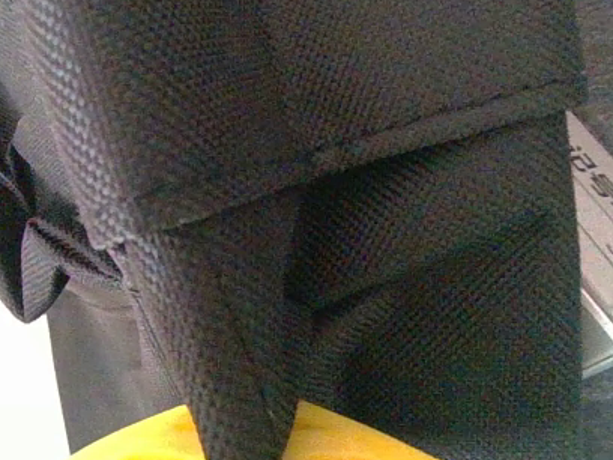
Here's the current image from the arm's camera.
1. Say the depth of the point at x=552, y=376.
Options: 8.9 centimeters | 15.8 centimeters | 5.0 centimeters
8.9 centimeters
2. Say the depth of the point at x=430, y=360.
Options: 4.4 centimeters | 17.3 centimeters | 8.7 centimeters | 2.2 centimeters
8.7 centimeters
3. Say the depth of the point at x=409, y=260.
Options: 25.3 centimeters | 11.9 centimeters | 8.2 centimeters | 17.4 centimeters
8.2 centimeters
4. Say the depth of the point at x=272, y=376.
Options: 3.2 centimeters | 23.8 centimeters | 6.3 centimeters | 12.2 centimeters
6.3 centimeters
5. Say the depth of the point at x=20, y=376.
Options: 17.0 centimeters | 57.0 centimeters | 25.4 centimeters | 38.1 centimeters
57.0 centimeters
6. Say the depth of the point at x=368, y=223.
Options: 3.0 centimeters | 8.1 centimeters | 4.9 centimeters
8.1 centimeters
